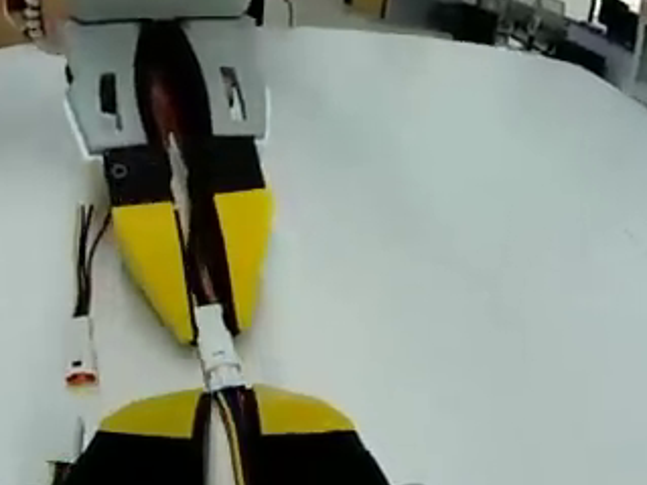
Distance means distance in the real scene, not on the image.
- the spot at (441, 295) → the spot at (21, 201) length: 21.1 cm
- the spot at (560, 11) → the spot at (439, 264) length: 518.2 cm
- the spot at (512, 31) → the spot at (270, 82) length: 498.0 cm
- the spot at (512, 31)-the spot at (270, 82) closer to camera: the spot at (270, 82)
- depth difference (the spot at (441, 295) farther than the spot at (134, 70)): 3.9 cm
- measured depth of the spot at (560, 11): 380.4 cm
